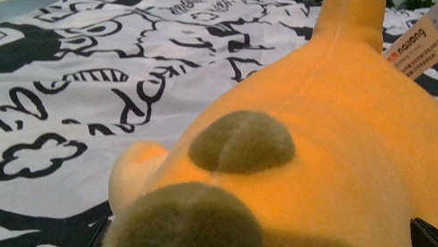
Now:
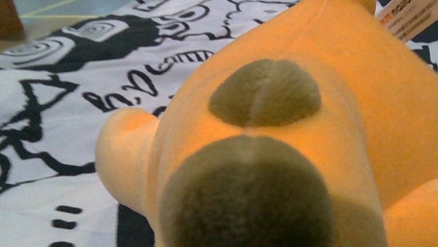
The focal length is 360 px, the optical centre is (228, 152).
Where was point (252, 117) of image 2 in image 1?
moved
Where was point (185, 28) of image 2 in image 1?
[93, 43]
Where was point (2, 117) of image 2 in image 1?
out of view
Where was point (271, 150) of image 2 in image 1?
moved
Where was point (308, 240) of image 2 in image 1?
on the gripper
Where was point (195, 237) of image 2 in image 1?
on the gripper
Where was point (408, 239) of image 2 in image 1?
out of view
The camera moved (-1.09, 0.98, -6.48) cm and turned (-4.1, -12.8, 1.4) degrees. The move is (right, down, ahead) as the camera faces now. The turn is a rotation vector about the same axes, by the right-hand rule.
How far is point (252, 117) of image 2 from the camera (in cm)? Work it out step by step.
In image 1: it moved, so can't triangulate
Estimated depth ≈ 7.6 cm
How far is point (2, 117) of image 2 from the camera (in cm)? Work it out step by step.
In image 1: out of view, so can't triangulate
Estimated depth ≈ 37.8 cm
